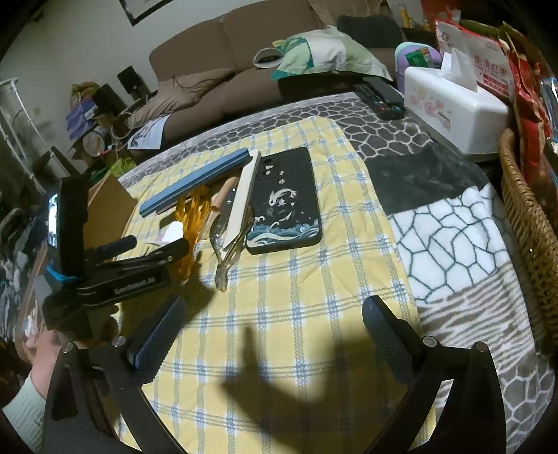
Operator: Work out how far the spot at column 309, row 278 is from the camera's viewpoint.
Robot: 17.6 centimetres
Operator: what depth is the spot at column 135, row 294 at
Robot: 13.0 centimetres
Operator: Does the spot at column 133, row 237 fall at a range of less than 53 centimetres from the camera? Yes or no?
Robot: yes
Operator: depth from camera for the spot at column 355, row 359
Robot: 12.5 centimetres
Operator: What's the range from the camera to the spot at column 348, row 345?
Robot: 13.3 centimetres
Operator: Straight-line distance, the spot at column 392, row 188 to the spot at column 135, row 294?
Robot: 26.1 centimetres
